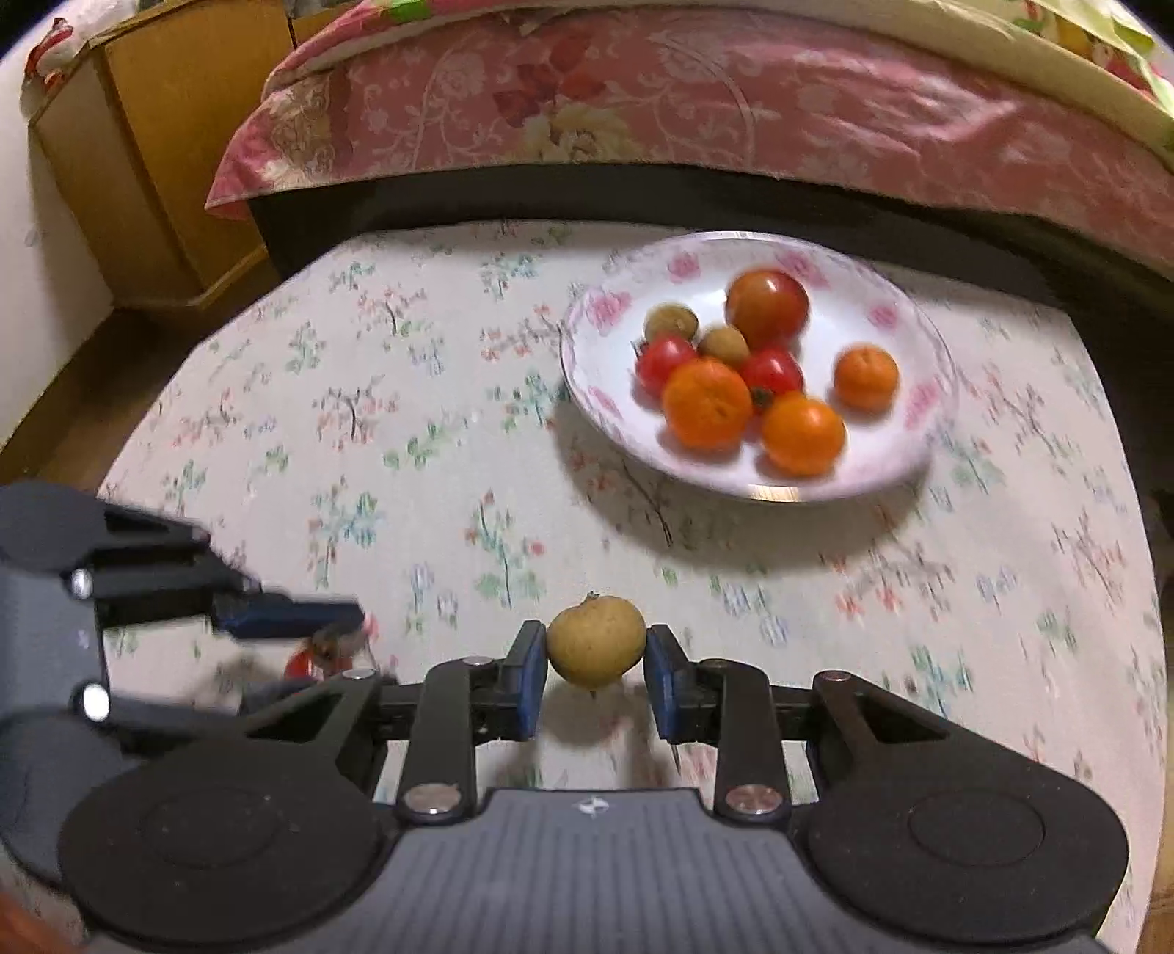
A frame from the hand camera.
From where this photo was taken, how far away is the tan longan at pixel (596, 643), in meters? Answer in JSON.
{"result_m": 0.130}
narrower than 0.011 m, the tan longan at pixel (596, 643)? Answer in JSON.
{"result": false}
